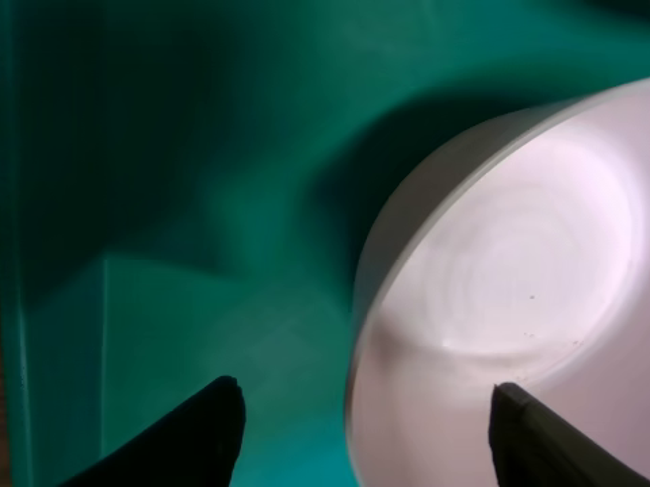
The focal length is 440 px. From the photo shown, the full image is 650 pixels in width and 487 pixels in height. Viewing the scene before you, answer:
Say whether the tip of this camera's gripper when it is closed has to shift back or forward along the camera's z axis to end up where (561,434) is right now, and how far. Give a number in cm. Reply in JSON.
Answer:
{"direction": "back", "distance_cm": 2.9}

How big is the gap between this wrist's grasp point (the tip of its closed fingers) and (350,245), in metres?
0.044

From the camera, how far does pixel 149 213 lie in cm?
11.3

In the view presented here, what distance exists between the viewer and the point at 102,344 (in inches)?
4.94

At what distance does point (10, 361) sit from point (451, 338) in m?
0.118

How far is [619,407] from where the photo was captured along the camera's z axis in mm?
125

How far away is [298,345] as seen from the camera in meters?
0.134

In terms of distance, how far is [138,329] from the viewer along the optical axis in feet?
0.412

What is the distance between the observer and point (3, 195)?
0.103m

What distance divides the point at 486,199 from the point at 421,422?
6.8 cm

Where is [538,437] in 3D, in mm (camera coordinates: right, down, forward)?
(34, 31, 68)

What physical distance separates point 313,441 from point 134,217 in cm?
9.3

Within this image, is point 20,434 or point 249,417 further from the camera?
point 249,417

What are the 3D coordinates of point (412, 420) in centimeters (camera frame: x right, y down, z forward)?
(2.6, 5.2, 12.6)

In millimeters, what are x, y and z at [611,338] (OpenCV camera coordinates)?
(92, 31, 132)

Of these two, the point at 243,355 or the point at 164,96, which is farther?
the point at 243,355

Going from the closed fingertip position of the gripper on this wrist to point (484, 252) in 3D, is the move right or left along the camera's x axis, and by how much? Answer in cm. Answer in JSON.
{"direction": "right", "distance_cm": 3.7}

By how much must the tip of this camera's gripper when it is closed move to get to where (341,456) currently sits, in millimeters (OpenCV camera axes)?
(-2, 41, 60)

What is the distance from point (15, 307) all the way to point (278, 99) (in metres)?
0.079

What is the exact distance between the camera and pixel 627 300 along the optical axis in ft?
0.423

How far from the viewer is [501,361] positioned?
0.137 metres

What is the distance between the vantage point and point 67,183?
105 millimetres

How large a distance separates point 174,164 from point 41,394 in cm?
6.9

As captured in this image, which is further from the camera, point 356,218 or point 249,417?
point 249,417
